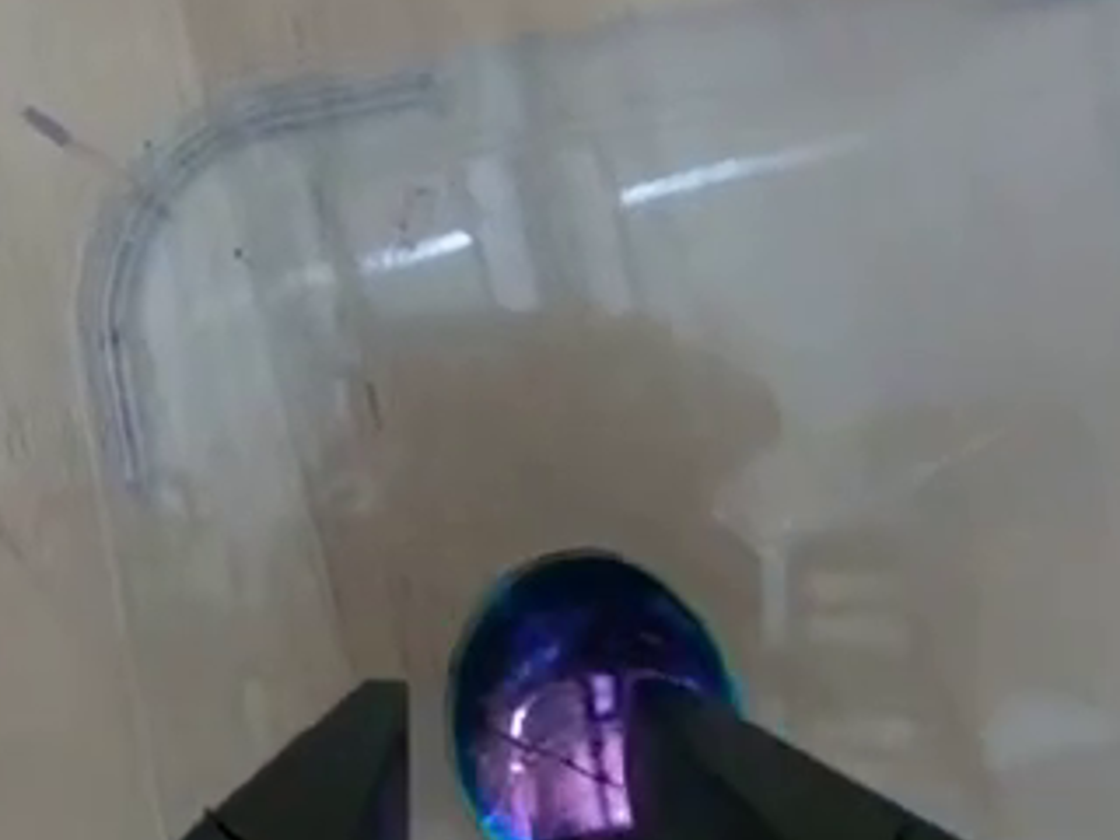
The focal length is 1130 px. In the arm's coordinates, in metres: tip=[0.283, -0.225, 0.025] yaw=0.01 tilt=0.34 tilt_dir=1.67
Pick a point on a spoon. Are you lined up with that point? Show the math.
Spoon: at (572, 733)
Where the gripper would land: (511, 709)
Error right in the picture ≈ 0.006 m
Error up in the picture ≈ -0.002 m
Picture right, in the arm's axes = (cos(yaw), sin(yaw)) = (cos(0.01), sin(0.01)) = (1.000, 0.010)
Picture up, in the arm's axes = (-sin(yaw), cos(yaw)) = (-0.010, 1.000)
Move = error right × picture right + error up × picture up = 0.006 × (1.000, 0.010) + (-0.002) × (-0.010, 1.000) = (0.006, -0.002) m
New position = tip + move = (0.283, -0.225) + (0.006, -0.002) = (0.289, -0.227) m
Distance to move = √(0.006² + (-0.002)²) = 0.006 m
Lined up (within 0.02 m)? 0.006 < 0.02, so yes
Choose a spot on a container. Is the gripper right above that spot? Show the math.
Container: at (960, 351)
Where the gripper would land: (511, 709)
Error right in the picture ≈ 0.049 m
Error up in the picture ≈ 0.038 m
Picture right, in the arm's axes = (cos(yaw), sin(yaw)) = (cos(0.01), sin(0.01)) = (1.000, 0.010)
Picture up, in the arm's axes = (-sin(yaw), cos(yaw)) = (-0.010, 1.000)
Move = error right × picture right + error up × picture up = 0.049 × (1.000, 0.010) + 0.038 × (-0.010, 1.000) = (0.049, 0.038) m
New position = tip + move = (0.283, -0.225) + (0.049, 0.038) = (0.332, -0.187) m
Distance to move = √(0.049² + 0.038²) = 0.062 m
Lined up (within 0.02 m)? 0.062 ≥ 0.02, so no
